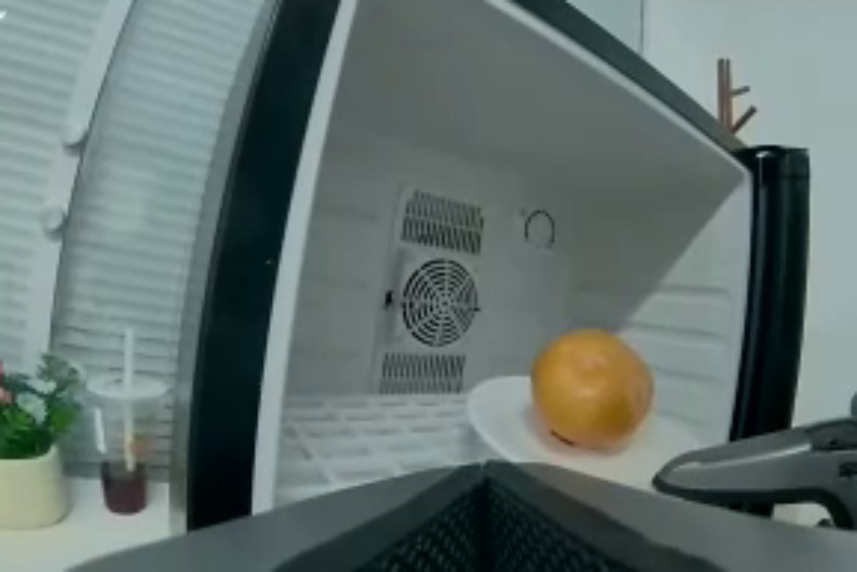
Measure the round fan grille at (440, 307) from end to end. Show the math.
Actual size ≈ 8.3 cm
Edge pixels: (440, 259), (440, 348)
Size in pixels = 348 - 259 = 89 px
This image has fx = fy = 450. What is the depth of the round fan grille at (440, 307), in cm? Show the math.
Distance from the camera = focal length * actual size / size in pixels = 450 * 8.3 / 89 = 42.0 cm
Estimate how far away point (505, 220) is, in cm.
46.6
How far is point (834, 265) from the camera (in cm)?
87.7
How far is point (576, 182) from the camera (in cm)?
43.6
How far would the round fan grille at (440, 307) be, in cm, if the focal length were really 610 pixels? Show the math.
Distance from the camera = focal length * actual size / size in pixels = 610 * 8.3 / 89 = 56.9 cm
